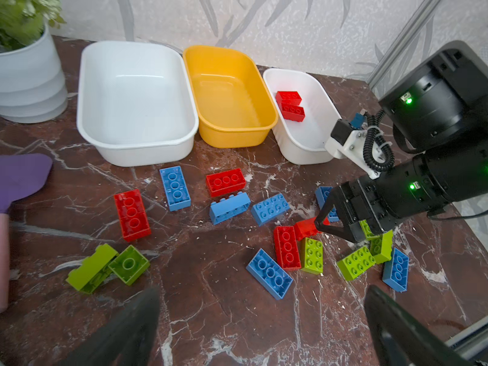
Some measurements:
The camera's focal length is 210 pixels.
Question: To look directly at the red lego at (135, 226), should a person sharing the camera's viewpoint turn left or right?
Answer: left

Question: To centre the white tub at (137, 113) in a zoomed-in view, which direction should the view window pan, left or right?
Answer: left

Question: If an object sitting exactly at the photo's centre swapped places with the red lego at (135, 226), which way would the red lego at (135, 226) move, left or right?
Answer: right

